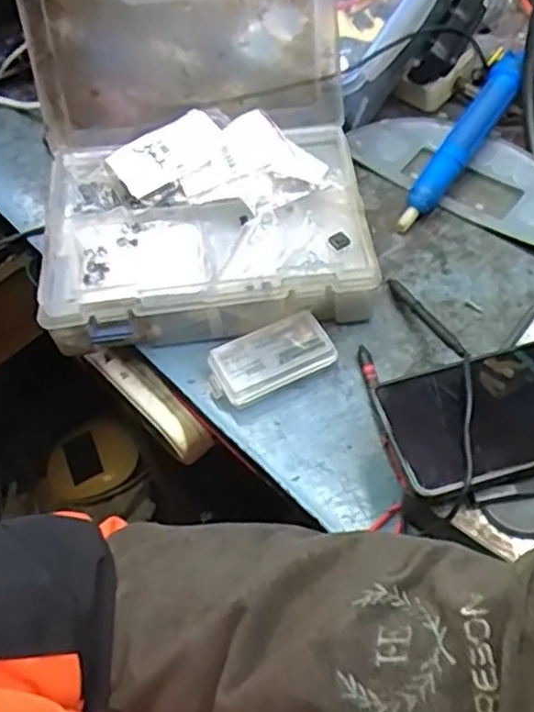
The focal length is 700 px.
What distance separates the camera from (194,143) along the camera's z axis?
0.52 meters

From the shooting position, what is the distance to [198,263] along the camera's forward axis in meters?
0.49

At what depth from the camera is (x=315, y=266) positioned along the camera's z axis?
18.84 inches

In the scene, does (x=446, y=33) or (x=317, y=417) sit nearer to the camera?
(x=317, y=417)

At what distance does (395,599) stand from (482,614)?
0.117 feet

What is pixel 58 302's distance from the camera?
1.510 feet

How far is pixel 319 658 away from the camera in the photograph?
0.849ft

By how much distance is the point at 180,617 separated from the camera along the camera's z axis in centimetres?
30.0

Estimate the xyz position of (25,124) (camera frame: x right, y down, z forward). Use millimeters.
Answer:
(-224, -215, 651)

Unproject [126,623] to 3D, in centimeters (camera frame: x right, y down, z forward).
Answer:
(-6.1, 11.5, 30.6)

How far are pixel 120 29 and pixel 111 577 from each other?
399 mm

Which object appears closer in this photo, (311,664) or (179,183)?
(311,664)

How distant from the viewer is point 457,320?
50.6 centimetres

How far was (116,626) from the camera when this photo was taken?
12.01 inches

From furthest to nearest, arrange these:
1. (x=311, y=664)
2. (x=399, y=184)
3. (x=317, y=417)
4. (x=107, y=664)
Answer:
(x=399, y=184) > (x=317, y=417) > (x=107, y=664) > (x=311, y=664)

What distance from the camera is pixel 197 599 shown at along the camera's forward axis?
30.3 cm

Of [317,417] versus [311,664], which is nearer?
[311,664]

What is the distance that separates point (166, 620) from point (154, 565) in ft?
0.10

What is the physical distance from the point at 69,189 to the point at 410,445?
31.9 centimetres

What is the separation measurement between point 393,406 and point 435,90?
375 millimetres

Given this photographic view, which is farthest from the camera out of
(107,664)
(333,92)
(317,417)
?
(333,92)

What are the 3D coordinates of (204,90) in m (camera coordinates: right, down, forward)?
(-0.050, -0.212, 0.553)

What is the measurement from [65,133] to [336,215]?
22.7cm
